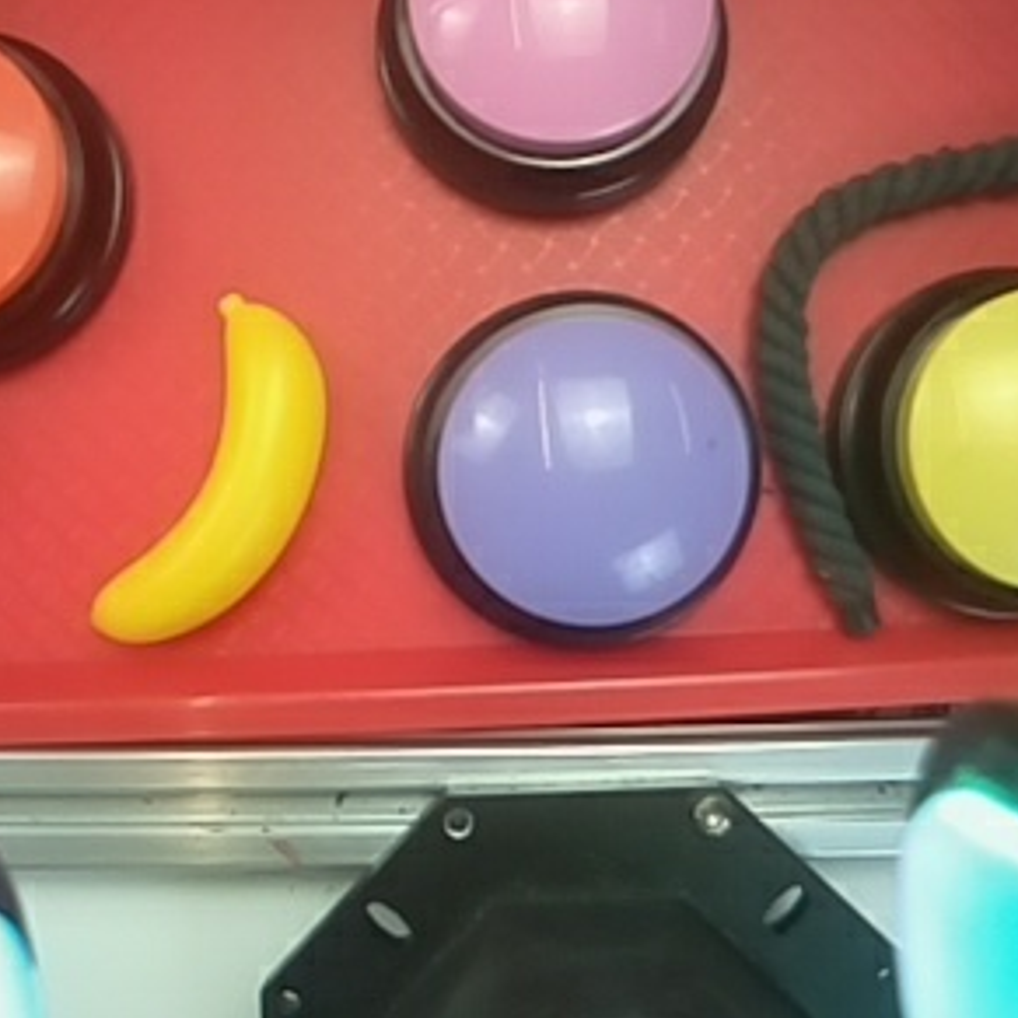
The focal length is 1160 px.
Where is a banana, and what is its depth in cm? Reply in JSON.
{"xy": [222, 470], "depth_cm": 28.1}
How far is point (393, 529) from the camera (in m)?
0.302
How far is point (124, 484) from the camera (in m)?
0.303
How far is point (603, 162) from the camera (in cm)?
28.9
